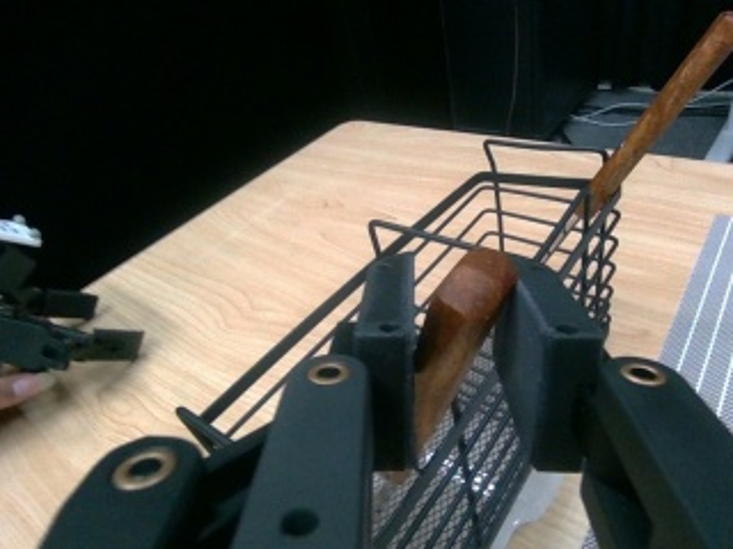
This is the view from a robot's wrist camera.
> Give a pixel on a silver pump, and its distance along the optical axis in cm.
I can't spot any silver pump.
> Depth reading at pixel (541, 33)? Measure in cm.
Approximately 146.9 cm.
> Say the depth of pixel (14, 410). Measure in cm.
Approximately 40.2 cm.
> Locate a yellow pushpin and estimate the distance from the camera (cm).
I don't see a yellow pushpin.
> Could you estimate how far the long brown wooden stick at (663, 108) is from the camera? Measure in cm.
Approximately 19.9 cm.
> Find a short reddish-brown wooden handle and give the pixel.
(461, 328)
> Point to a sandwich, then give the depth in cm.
This image doesn't seem to have a sandwich in it.
